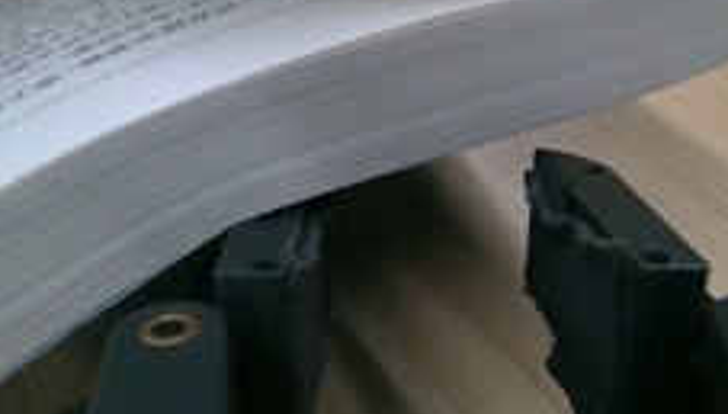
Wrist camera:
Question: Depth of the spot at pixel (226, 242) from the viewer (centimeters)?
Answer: ~8.1 cm.

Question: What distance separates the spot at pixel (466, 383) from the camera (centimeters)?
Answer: ~14.7 cm.

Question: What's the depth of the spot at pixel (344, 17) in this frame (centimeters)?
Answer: ~8.2 cm.

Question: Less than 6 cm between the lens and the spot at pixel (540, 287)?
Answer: No.

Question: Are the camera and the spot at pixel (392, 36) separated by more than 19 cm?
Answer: No.

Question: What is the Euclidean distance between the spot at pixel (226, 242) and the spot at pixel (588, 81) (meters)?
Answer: ~0.067 m.

